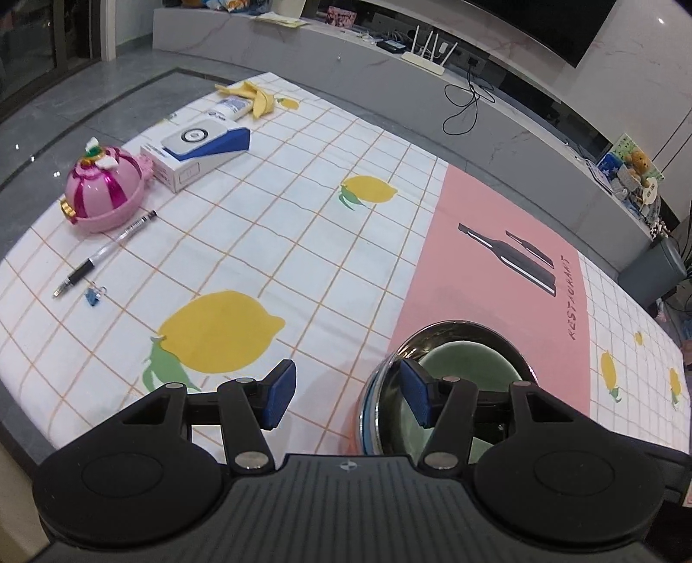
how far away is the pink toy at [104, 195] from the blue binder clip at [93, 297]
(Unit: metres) Best guess: 0.092 m.
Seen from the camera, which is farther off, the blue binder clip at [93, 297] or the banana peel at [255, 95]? The banana peel sits farther back.
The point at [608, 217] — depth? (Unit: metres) It's 1.164 m away.
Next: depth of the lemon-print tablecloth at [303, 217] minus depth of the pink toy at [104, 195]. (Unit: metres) Just about 0.108 m.
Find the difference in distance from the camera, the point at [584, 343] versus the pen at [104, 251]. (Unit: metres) It's 0.118 m farther away.
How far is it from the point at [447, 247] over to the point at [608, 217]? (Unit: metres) roughly 1.447 m
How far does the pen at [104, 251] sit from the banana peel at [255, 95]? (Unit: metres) It comes to 0.311 m.
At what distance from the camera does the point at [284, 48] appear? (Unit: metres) Roughly 1.200 m.
